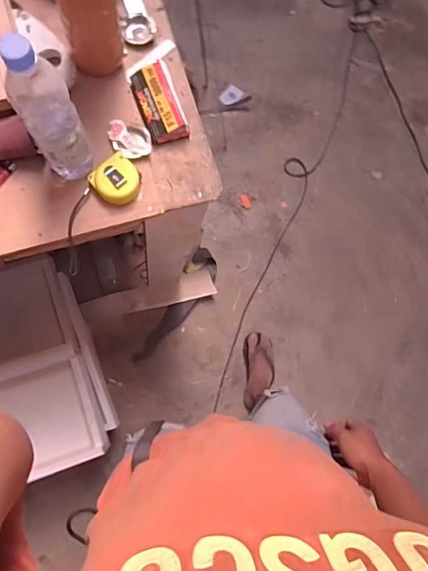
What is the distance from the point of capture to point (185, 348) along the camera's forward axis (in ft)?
4.533

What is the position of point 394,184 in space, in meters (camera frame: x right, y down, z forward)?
(0.665, -0.371, 1.540)

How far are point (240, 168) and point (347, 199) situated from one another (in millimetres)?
403

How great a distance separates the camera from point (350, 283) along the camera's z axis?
1460 millimetres

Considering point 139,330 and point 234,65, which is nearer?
point 139,330

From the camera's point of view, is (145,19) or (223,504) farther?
(145,19)

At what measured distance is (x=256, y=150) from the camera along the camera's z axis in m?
1.539

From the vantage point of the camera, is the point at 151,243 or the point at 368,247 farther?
the point at 368,247

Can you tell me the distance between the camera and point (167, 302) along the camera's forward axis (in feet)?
4.523

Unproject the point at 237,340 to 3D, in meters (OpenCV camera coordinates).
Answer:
(0.080, 0.184, 1.394)

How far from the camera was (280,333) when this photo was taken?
4.623 feet

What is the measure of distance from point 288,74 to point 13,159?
1327mm

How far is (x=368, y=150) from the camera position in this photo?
1.582 metres

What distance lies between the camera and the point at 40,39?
64.8 cm

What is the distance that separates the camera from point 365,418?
53.16 inches

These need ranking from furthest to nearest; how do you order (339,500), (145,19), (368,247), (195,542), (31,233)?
(368,247) → (145,19) → (31,233) → (339,500) → (195,542)

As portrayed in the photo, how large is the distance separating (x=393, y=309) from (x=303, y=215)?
0.451 meters

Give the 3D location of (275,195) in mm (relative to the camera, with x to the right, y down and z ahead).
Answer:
(221, -323, 1507)

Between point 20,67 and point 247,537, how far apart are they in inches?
18.40

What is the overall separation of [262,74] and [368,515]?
1.640m

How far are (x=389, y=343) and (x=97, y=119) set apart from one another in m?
1.186

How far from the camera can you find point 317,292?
145.5 cm

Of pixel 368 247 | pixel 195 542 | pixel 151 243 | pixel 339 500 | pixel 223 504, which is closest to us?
pixel 195 542
